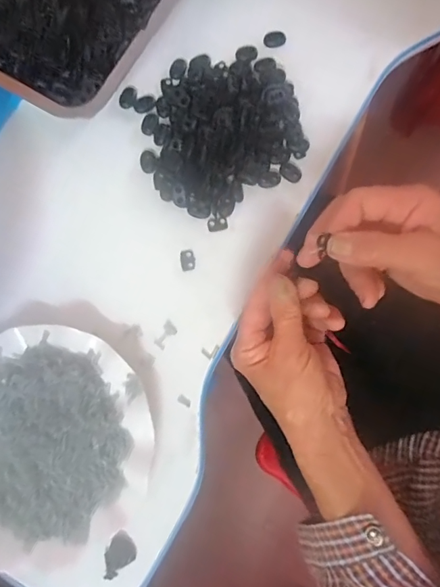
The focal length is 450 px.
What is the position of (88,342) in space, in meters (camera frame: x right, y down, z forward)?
(-0.112, 0.041, 0.385)

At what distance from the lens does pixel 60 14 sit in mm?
411

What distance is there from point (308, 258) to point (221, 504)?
0.91 m

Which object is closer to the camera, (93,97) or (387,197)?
(387,197)

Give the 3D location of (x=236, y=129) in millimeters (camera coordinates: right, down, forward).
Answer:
(16, -156, 416)

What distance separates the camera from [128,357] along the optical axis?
39.8 centimetres

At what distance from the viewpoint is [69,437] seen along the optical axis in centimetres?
35.9

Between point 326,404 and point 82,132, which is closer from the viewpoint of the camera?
point 326,404

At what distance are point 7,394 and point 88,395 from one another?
2.51 inches

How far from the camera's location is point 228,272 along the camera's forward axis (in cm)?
41.0

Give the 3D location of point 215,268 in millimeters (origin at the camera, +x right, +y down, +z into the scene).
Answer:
(-4, -24, 411)

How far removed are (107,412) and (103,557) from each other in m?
0.11

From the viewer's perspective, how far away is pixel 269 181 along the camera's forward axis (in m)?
0.42

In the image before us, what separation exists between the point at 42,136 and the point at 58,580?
38.3 cm

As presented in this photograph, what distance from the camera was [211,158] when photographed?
0.41m

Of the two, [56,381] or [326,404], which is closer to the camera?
[326,404]

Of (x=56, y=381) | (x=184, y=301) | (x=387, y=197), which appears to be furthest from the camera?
(x=184, y=301)

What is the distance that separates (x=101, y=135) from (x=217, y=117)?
0.11 metres

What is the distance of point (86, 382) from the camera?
372mm

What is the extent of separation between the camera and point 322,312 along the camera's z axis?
0.33 m

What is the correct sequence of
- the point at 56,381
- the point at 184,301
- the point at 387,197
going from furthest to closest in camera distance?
the point at 184,301 → the point at 56,381 → the point at 387,197

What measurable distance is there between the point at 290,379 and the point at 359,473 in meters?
0.09

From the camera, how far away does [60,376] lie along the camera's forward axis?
366mm
